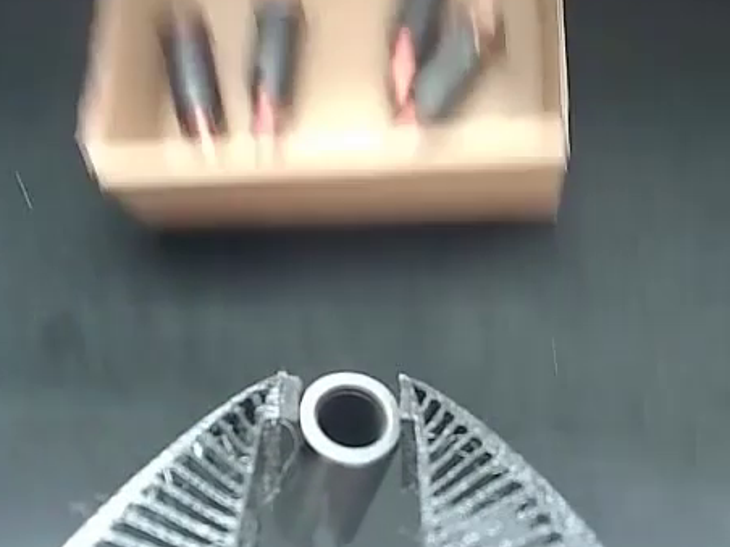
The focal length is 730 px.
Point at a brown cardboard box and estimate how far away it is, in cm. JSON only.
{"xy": [346, 168], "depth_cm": 23.3}
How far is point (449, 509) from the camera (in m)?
0.10
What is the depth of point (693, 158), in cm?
25.4
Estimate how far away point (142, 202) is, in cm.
25.9
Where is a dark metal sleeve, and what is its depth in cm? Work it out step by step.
Pixel: (184, 36)
Endpoints: (168, 80), (215, 70)
Size in the image = √((215 - 168)² + (80 - 70)²) = 48 px
Physical size ≈ 1.8 cm
Distance = focal length × physical size / size in the image = 730 × 1.8 / 48 = 27.4 cm
